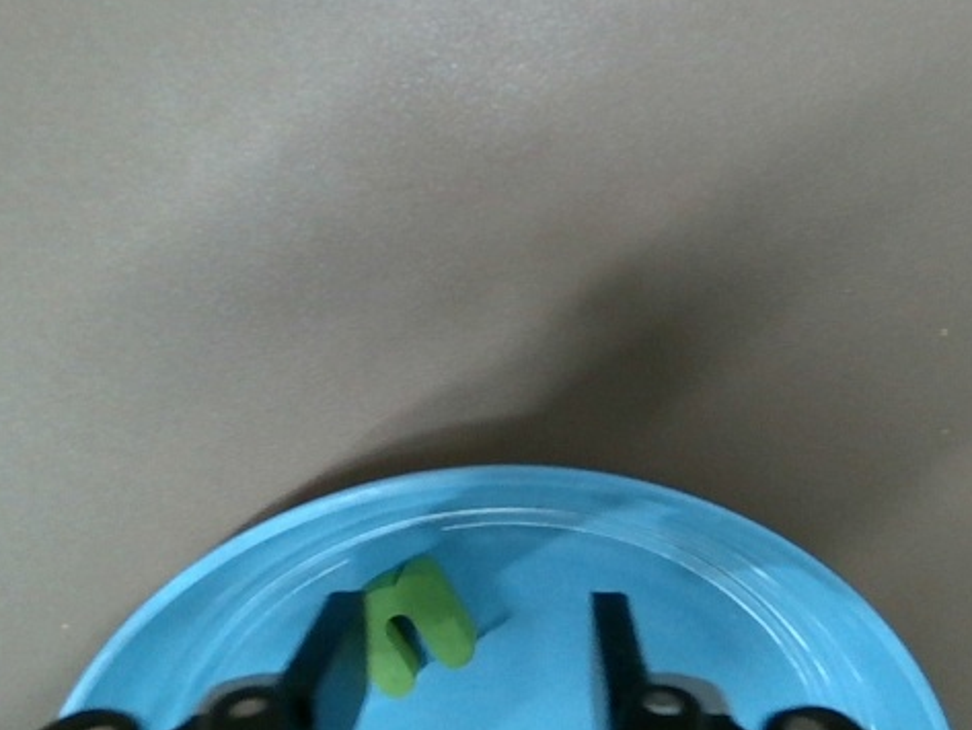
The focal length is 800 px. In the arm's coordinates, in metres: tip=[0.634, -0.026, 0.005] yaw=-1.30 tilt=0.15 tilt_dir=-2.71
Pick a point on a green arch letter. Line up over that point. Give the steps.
Green arch letter: at (440, 622)
Where the gripper would land: (477, 617)
Error right in the picture ≈ -0.007 m
Error up in the picture ≈ 0.001 m
Picture right, in the arm's axes = (cos(yaw), sin(yaw)) = (cos(-1.30), sin(-1.30)) = (0.267, -0.964)
Picture up, in the arm's axes = (-sin(yaw), cos(yaw)) = (0.964, 0.267)
Move = error right × picture right + error up × picture up = -0.007 × (0.267, -0.964) + 0.001 × (0.964, 0.267) = (-0.001, 0.007) m
Goal = tip + move = (0.634, -0.026) + (-0.001, 0.007) = (0.633, -0.019) m
Distance to move = √((-0.001)² + 0.007²) = 0.007 m
Lined up to begin with (within 0.02 m)? 0.007 < 0.02, so yes
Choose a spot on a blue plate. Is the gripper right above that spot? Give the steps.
Blue plate: at (788, 611)
Where the gripper would land: (477, 617)
Error right in the picture ≈ 0.065 m
Error up in the picture ≈ 0.002 m
Picture right, in the arm's axes = (cos(yaw), sin(yaw)) = (cos(-1.30), sin(-1.30)) = (0.267, -0.964)
Picture up, in the arm's axes = (-sin(yaw), cos(yaw)) = (0.964, 0.267)
Move = error right × picture right + error up × picture up = 0.065 × (0.267, -0.964) + 0.002 × (0.964, 0.267) = (0.019, -0.062) m
Goal = tip + move = (0.634, -0.026) + (0.019, -0.062) = (0.653, -0.088) m
Distance to move = √(0.019² + (-0.062)²) = 0.065 m
Lined up (within 0.02 m)? 0.065 ≥ 0.02, so no
